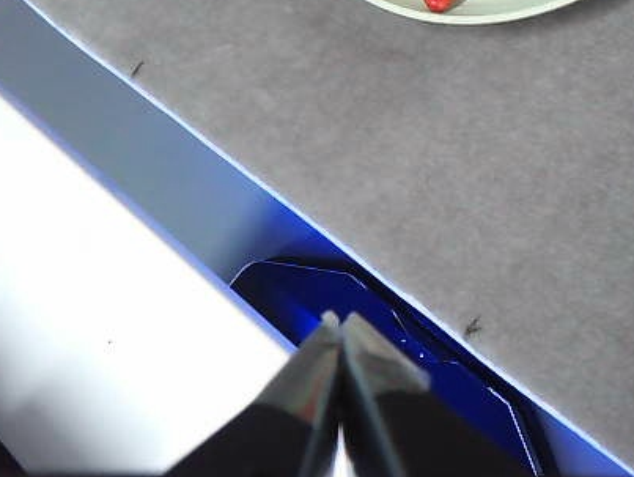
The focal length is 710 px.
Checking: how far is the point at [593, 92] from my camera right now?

approximately 29.9 centimeters

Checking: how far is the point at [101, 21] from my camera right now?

approximately 38.7 centimeters

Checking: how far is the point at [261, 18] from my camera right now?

approximately 35.7 centimeters

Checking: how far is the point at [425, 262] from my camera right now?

approximately 31.1 centimeters

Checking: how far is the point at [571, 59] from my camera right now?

approximately 30.5 centimeters

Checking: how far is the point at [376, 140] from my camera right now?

approximately 32.7 centimeters

